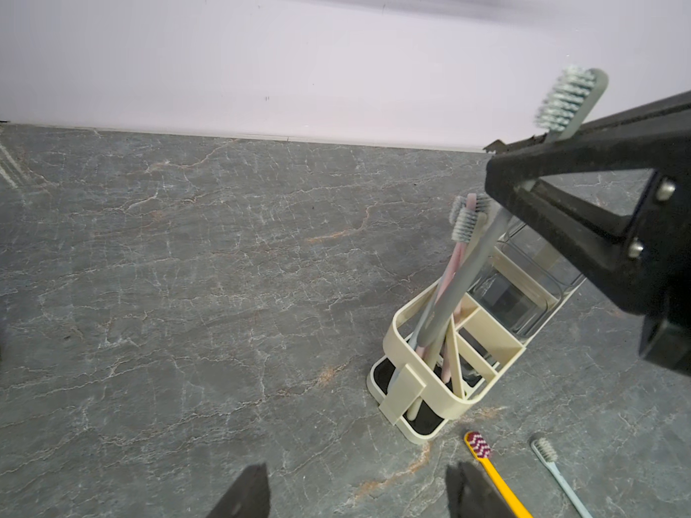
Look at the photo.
### Please say whether the grey toothbrush at <542, 446> lies to the right of the robot's hand. Reply YES or NO.
YES

### Distance from the jaw tips to the grey toothbrush at <542, 446> along the approach axis?
About 0.158 meters, forward only.

